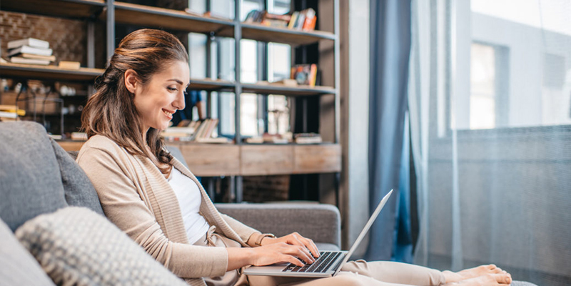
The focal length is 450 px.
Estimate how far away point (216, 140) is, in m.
2.822
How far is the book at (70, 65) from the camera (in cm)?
245.7
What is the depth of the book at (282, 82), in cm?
312.3
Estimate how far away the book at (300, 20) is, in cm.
323.4
